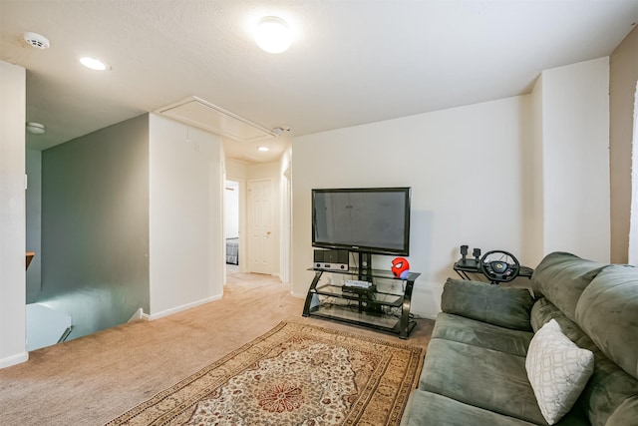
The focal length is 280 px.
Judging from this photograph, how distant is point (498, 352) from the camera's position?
5.40 feet

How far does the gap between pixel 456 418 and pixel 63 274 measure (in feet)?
19.1

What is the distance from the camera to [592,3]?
5.29 feet

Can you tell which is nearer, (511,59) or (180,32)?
(180,32)

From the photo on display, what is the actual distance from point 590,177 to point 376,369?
228 centimetres

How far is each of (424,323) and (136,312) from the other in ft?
11.1

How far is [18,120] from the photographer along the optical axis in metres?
2.29

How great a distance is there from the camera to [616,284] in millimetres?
1168

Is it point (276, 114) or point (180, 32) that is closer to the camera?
point (180, 32)

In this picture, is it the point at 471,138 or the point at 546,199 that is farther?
the point at 471,138

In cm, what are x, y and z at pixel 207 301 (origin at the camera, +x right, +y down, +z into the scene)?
(-154, 123, 388)

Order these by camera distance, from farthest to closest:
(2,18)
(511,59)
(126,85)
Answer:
(126,85), (511,59), (2,18)

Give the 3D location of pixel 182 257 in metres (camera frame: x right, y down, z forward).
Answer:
(-1.76, 0.58, 3.62)

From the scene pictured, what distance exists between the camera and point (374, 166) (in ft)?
11.7

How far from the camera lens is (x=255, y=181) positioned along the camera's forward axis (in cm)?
623

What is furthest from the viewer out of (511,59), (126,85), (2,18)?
(126,85)

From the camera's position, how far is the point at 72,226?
4316 millimetres

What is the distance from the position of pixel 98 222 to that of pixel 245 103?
2.81m

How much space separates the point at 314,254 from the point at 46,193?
4.94 meters

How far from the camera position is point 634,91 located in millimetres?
1865

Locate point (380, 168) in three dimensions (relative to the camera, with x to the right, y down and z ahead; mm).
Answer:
(774, -566, 3527)

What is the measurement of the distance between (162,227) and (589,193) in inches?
167

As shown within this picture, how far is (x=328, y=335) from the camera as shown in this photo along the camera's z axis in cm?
279
